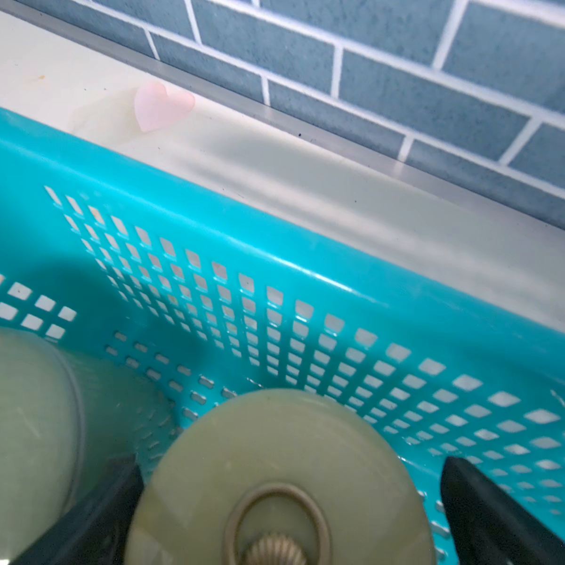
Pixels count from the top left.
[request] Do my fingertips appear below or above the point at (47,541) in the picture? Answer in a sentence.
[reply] The fingertips appear above the point at (47,541) in the picture.
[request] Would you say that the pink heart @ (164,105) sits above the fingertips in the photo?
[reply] Yes.
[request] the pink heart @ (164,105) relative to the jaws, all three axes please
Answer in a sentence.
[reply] To bring the fingertips to the pink heart @ (164,105), the gripper must move 10.8 centimetres to the left, 9.9 centimetres up and 25.0 centimetres forward.
